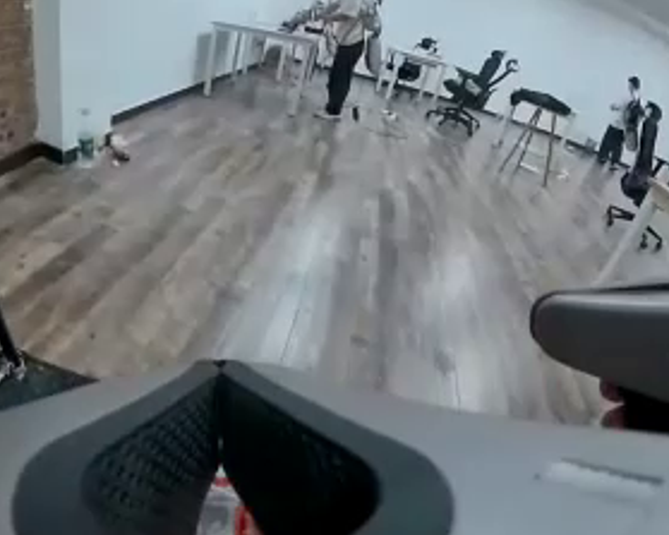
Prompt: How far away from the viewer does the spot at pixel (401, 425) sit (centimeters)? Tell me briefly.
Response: Along the camera's viewing axis, the spot at pixel (401, 425) is 8.2 cm out.

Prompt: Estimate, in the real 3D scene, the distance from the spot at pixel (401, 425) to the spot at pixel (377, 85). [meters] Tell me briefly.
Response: From the spot at pixel (401, 425) to the spot at pixel (377, 85) it is 5.916 m.

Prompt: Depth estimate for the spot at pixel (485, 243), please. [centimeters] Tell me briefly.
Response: Along the camera's viewing axis, the spot at pixel (485, 243) is 212.9 cm out.

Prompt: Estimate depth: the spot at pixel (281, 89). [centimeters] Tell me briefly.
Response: The estimated depth of the spot at pixel (281, 89) from the camera is 389.5 cm.

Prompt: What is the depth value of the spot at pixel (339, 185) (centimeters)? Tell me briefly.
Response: The spot at pixel (339, 185) has a depth from the camera of 218.1 cm.

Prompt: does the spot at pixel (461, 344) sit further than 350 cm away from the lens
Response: no

